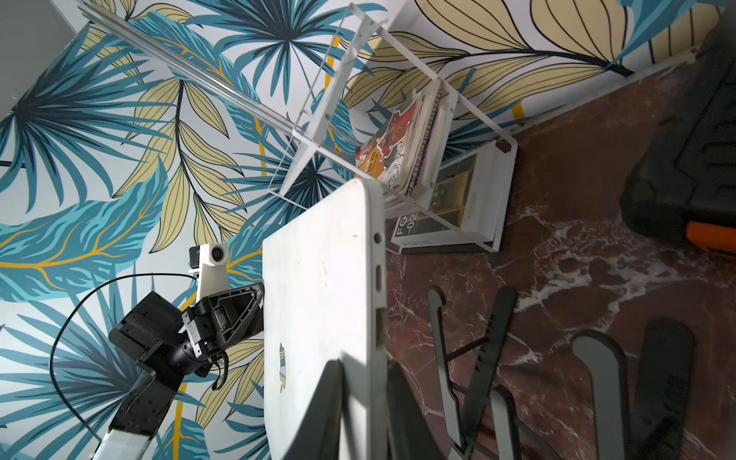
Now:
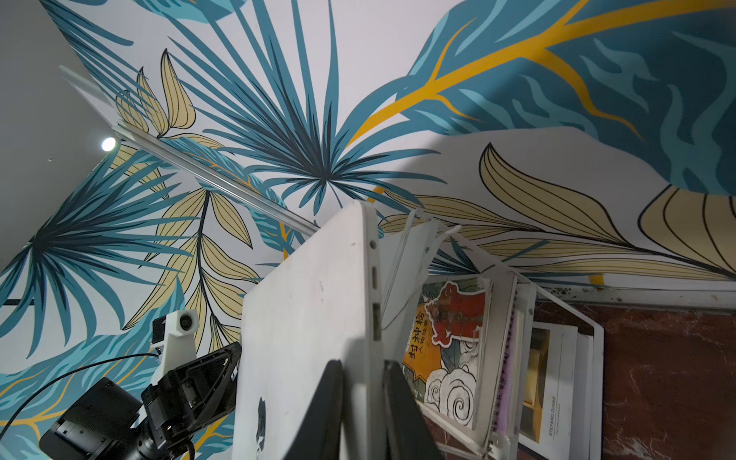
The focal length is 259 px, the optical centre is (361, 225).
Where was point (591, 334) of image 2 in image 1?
[509, 150]
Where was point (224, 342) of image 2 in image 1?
[208, 217]
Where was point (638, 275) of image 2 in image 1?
[544, 91]
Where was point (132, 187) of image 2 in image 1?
[105, 69]
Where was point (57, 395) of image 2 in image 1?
[59, 247]
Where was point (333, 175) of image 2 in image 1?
[294, 31]
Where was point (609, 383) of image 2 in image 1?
[517, 180]
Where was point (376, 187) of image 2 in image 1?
[333, 38]
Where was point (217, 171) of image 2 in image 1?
[189, 59]
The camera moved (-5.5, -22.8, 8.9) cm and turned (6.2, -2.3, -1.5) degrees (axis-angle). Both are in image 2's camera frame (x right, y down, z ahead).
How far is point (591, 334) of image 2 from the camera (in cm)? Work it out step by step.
In image 1: (509, 150)
Lens distortion: small, but non-square pixels can throw off triangulation
Estimated depth: about 40.0 cm
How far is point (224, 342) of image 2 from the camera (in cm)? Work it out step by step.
In image 1: (208, 217)
Lens distortion: small, but non-square pixels can throw off triangulation
Estimated depth: about 65.8 cm
